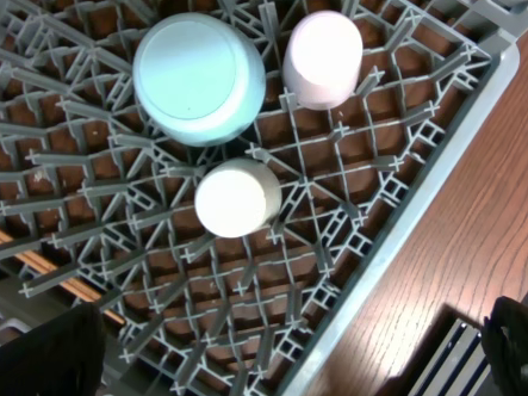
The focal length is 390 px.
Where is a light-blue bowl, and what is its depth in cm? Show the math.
Location: (198, 62)
Opposite edges: (151, 30), (247, 126)
Size in the image = sqrt((247 - 151)^2 + (126 - 30)^2) = 136 px
Actual size: about 11.2 cm
Distance = focal length * actual size / size in the image = 390 * 11.2 / 136 = 32.1 cm
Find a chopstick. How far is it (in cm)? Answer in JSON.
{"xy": [38, 264], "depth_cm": 41.3}
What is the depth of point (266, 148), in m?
0.41
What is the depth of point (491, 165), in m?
0.41
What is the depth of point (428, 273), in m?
0.42
